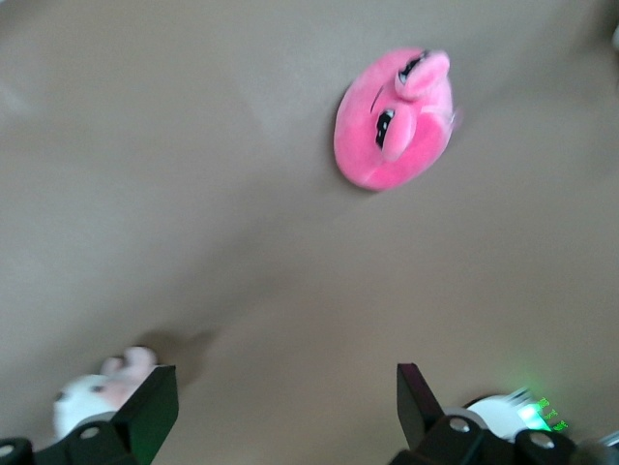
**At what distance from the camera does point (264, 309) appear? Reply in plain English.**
Somewhere near 651 millimeters.

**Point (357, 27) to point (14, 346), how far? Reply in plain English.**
Roughly 768 millimeters in a straight line.

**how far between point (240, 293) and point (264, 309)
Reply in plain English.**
Around 51 millimeters, point to point.

